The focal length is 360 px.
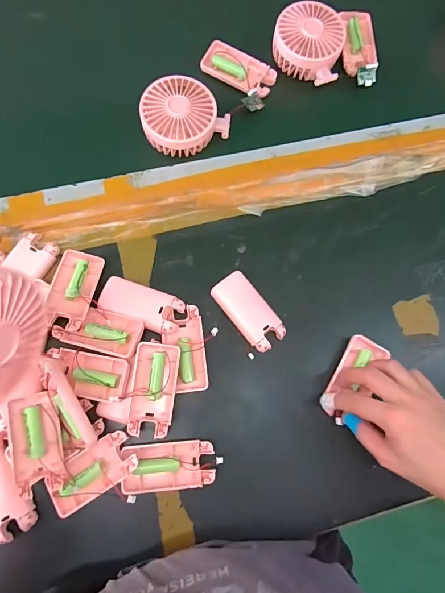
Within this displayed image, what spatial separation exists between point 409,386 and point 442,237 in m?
0.23

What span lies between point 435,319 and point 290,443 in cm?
23.0

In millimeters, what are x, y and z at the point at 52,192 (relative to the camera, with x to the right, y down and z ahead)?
(-199, -121, 424)

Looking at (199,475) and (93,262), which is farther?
(93,262)

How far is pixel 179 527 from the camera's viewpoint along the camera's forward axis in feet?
1.19

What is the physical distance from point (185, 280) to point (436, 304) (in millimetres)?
309

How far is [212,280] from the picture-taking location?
1.425ft

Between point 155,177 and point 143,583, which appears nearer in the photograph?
point 143,583

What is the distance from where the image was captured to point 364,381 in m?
0.36

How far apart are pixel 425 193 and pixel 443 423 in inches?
11.95

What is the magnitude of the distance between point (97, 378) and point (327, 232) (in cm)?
32.6

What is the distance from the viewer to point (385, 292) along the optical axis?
449 millimetres

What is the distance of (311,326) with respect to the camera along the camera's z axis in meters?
0.43

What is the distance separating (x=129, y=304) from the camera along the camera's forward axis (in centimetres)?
40.8

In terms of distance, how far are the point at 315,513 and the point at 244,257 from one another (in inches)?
11.60

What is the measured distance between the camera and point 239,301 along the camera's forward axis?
1.383 feet

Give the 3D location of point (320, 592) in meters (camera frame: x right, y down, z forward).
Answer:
(0.074, 0.223, 0.267)

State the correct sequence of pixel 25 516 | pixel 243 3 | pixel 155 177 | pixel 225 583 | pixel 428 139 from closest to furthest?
1. pixel 225 583
2. pixel 25 516
3. pixel 155 177
4. pixel 428 139
5. pixel 243 3

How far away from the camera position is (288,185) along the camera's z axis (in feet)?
1.52

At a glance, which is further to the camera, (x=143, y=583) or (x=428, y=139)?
(x=428, y=139)

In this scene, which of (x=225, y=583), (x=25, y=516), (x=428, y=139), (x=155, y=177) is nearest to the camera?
(x=225, y=583)

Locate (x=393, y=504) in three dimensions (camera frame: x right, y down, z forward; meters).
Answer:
(0.177, 0.216, 0.373)

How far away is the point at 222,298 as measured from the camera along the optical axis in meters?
0.42
